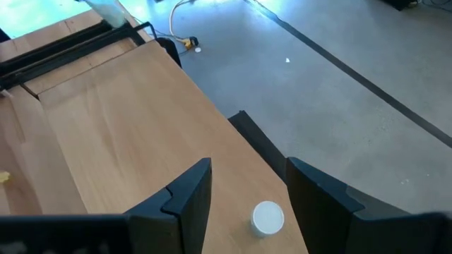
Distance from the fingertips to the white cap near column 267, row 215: 10.0 cm.
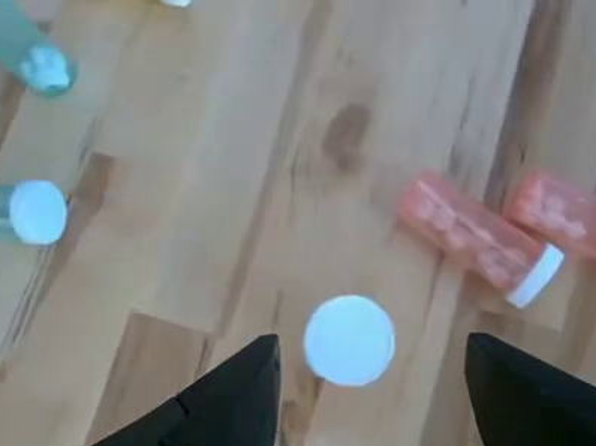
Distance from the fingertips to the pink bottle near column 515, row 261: 10.5 cm.
